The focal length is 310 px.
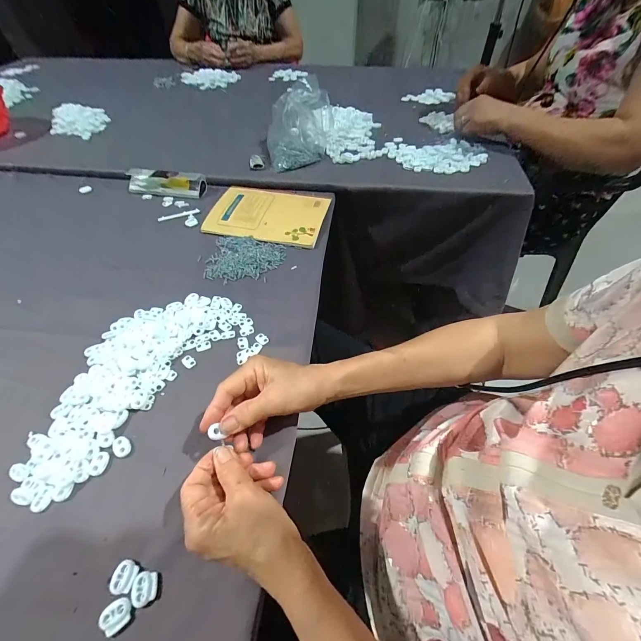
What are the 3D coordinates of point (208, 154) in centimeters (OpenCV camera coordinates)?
(-48.8, -72.7, 135.0)

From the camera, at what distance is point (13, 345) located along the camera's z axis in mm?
422

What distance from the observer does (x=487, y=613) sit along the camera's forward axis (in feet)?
0.661

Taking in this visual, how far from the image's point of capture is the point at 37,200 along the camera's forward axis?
2.143ft

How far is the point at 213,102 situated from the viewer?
1.141 m

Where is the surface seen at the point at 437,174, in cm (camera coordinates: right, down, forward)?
(24.3, -30.4, 64.0)

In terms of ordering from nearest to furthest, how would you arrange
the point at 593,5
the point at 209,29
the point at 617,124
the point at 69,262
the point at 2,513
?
the point at 2,513, the point at 69,262, the point at 617,124, the point at 593,5, the point at 209,29

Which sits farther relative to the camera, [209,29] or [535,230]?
[209,29]

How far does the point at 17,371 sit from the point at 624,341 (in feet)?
2.061

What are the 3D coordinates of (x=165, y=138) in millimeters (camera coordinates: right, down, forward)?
(-674, -791, 1342)

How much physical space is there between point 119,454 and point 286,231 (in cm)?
39.9

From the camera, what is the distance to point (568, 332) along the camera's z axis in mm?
273

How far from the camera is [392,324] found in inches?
35.31

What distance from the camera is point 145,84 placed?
45.91 inches

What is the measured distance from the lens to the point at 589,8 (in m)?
0.729

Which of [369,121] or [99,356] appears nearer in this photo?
[99,356]

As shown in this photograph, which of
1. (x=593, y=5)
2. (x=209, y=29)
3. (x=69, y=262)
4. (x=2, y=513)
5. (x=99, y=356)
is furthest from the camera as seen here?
(x=209, y=29)

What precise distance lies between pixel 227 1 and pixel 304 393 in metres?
1.840

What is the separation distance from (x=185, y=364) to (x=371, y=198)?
1.568ft

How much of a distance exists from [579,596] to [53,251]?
0.766 meters

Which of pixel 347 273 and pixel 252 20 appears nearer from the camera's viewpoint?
pixel 347 273

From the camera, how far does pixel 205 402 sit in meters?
0.353

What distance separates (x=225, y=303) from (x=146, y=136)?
4.391ft
